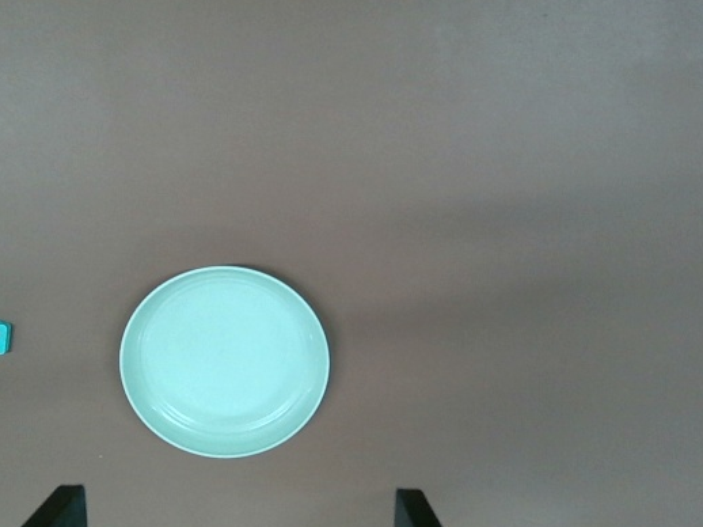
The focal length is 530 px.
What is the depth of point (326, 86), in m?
0.450
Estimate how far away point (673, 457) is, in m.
0.580
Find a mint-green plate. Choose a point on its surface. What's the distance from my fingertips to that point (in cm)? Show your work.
Where the fingertips would meet: pixel (245, 500), depth ≈ 16.4 cm
Mint-green plate: pixel (224, 348), depth ≈ 51.7 cm
Ahead = object depth − fingertip depth = 51.7 − 16.4 = 35.3 cm
Right of the fingertips ≈ -4.4 cm
Down from the fingertips ≈ -2.1 cm
Straight-line distance = √(ahead² + right² + down²) = √(35.3² + (-4.4)² + (-2.1)²) = 35.6 cm
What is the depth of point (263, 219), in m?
0.483
